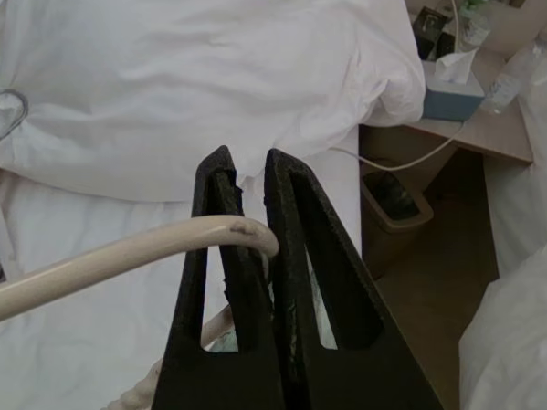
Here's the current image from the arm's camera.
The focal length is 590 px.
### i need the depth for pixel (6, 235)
Approximately 83cm.

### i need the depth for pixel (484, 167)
Approximately 166cm.

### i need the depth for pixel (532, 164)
Approximately 149cm.

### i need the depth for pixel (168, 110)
Approximately 86cm.

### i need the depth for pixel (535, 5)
Approximately 165cm.

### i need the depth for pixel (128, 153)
Approximately 88cm.

